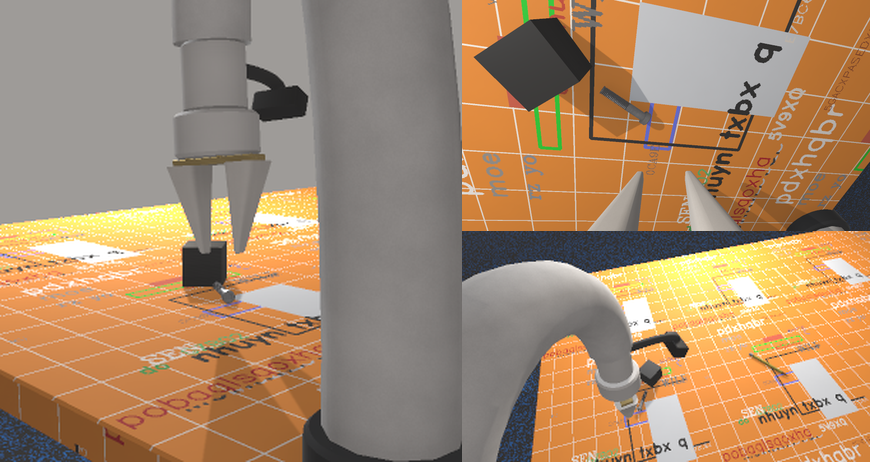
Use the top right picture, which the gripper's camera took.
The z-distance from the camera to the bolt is 17.7 centimeters.
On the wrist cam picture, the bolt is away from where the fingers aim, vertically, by 4.5 centimeters up.
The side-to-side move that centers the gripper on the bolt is 3.2 centimeters to the left.
